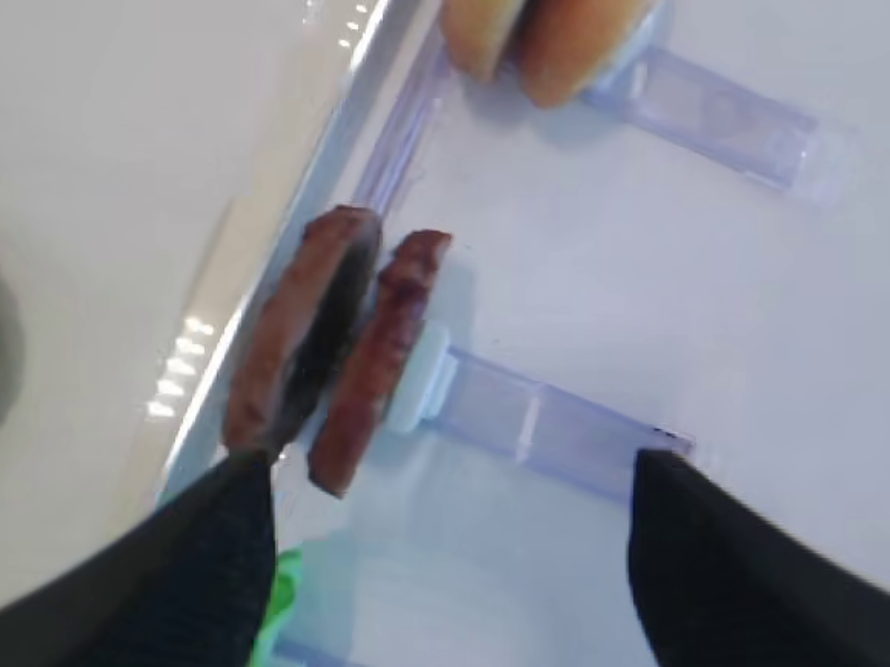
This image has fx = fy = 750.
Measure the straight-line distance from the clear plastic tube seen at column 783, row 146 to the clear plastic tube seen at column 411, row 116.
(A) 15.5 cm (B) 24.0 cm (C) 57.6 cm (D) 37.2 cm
(A) 15.5 cm

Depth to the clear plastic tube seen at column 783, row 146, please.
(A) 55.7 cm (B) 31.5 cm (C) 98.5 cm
(B) 31.5 cm

